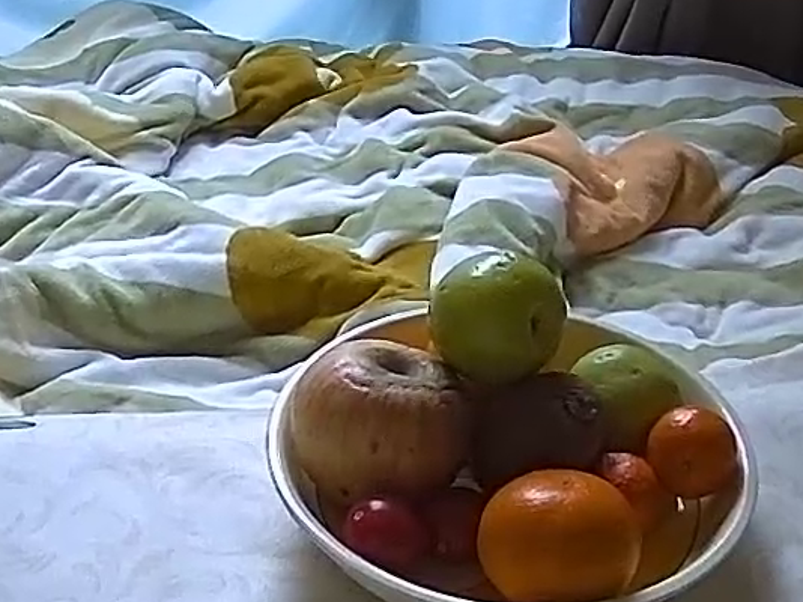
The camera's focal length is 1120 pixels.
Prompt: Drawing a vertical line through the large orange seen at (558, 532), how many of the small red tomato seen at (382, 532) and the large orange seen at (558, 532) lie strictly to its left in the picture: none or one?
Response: One.

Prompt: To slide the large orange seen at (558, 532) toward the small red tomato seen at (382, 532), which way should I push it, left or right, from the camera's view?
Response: Left.

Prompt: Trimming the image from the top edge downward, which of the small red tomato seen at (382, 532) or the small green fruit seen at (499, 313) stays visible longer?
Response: The small red tomato.

